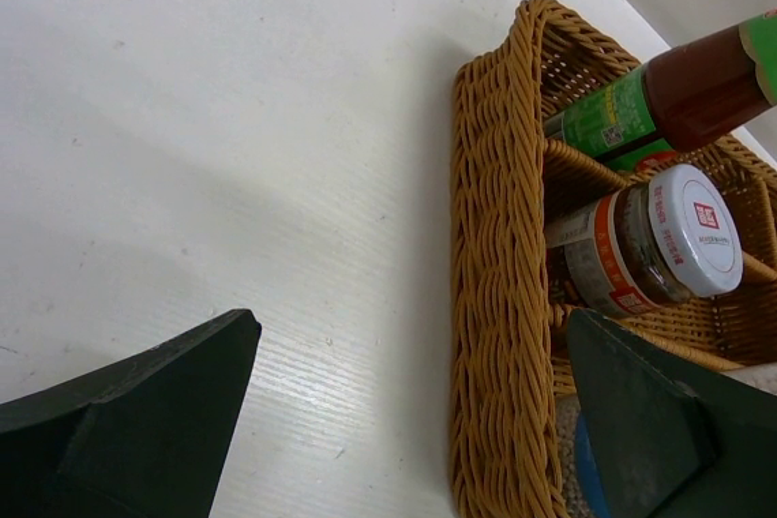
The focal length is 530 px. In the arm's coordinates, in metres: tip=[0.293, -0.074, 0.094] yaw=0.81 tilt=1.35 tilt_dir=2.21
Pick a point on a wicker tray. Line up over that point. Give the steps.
Wicker tray: pixel (515, 179)
Where the gripper would land: (287, 371)
Error right in the picture ≈ 0.074 m
Error up in the picture ≈ 0.087 m
Picture right, in the arm's axes = (cos(yaw), sin(yaw)) = (cos(0.81), sin(0.81)) = (0.689, 0.724)
Picture up, in the arm's axes = (-sin(yaw), cos(yaw)) = (-0.724, 0.689)
Move = error right × picture right + error up × picture up = 0.074 × (0.689, 0.724) + 0.087 × (-0.724, 0.689) = (-0.012, 0.114) m
New position = tip + move = (0.293, -0.074) + (-0.012, 0.114) = (0.281, 0.040) m
Length of the move = √((-0.012)² + 0.114²) = 0.115 m
Lined up already (within 0.02 m)? 0.115 ≥ 0.02, so no
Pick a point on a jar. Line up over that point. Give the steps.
Jar: pixel (656, 244)
Where the gripper would land: (287, 371)
Error right in the picture ≈ 0.121 m
Error up in the picture ≈ 0.054 m
Picture right, in the arm's axes = (cos(yaw), sin(yaw)) = (cos(0.81), sin(0.81)) = (0.689, 0.724)
Picture up, in the arm's axes = (-sin(yaw), cos(yaw)) = (-0.724, 0.689)
Move = error right × picture right + error up × picture up = 0.121 × (0.689, 0.724) + 0.054 × (-0.724, 0.689) = (0.044, 0.125) m
New position = tip + move = (0.293, -0.074) + (0.044, 0.125) = (0.337, 0.051) m
Length of the move = √(0.044² + 0.125²) = 0.133 m
Lined up already (within 0.02 m)? 0.133 ≥ 0.02, so no
